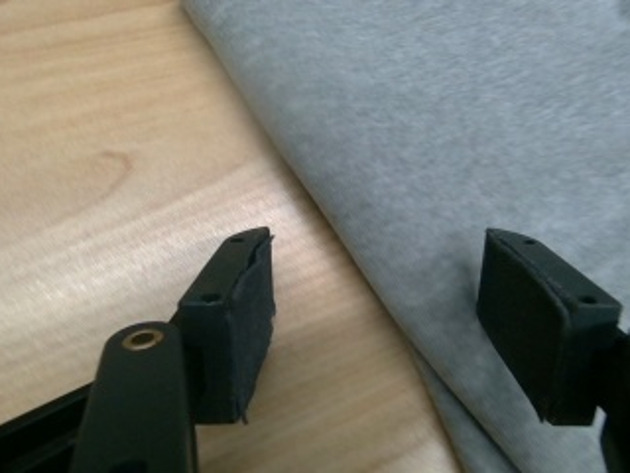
Q1. Need the camera-distance difference: point (280, 302) minus point (215, 326). Reply in plain English.
A1. The gap is 1.7 inches.

Q2. Need the camera-distance difference: the grey garment at (526, 127) minus point (400, 219). Reply in plain English.
A2. The gap is 1.4 inches.

Q3. Give the depth of point (251, 442) relative to the camera. Reply in plain English.
A3. It's roughly 3.9 inches from the lens.

Q4. Please determine how far apart point (280, 302) and the grey garment at (526, 127) are. Reply in plain English.
A4. Close to 3.8 inches.

